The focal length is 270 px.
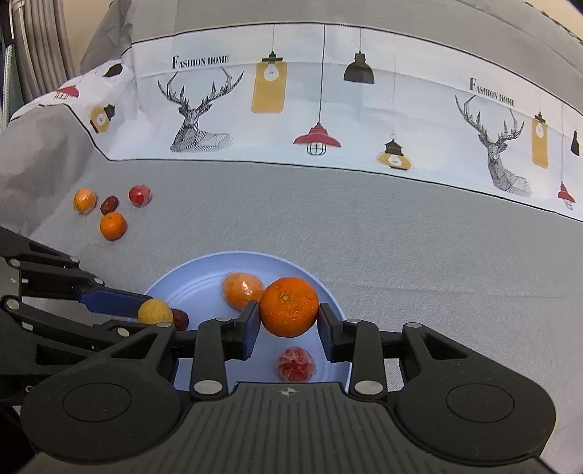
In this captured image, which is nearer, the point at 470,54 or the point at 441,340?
the point at 441,340

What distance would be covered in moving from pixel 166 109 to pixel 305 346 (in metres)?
0.547

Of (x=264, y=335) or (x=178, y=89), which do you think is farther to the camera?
(x=178, y=89)

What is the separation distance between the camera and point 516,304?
0.245 m

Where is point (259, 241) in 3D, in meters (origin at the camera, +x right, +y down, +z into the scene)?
(-0.035, -0.002, 0.316)

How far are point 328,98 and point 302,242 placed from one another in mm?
303

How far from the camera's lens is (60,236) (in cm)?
31.5

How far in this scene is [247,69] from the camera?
1.492 ft

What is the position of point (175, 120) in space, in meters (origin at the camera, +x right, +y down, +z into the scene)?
(-0.239, -0.257, 0.493)

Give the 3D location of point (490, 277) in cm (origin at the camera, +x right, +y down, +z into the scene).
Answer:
(25.5, 4.2, 27.5)

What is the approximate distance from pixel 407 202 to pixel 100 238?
1.446 feet

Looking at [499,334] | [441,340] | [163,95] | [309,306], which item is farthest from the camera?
[163,95]

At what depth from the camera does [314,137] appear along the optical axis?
452 mm

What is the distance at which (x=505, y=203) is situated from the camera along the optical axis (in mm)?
376

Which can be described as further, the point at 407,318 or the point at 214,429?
the point at 407,318

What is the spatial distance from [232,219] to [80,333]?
259 mm

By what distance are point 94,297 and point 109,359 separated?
0.109 m

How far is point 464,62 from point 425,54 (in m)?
0.091

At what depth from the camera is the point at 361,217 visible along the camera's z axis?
13.51 inches

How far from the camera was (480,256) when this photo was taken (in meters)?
0.297

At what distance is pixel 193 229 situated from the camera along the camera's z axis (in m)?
0.330

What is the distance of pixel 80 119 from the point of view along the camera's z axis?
365 mm

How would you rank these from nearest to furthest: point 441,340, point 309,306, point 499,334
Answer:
point 441,340 < point 309,306 < point 499,334
